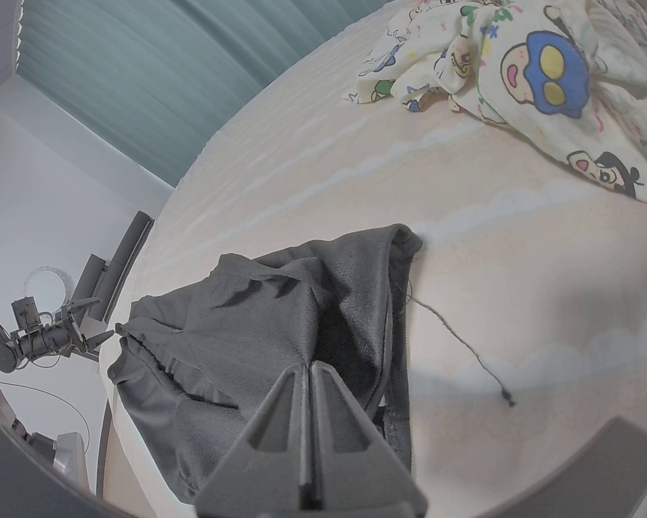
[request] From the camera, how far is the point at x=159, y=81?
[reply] approx. 110.6 centimetres
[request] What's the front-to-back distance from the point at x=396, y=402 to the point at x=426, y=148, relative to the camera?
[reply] approx. 5.3 centimetres
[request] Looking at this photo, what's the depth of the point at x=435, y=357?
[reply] approx. 9.0 centimetres
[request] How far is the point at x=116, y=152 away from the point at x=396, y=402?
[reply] approx. 288.2 centimetres
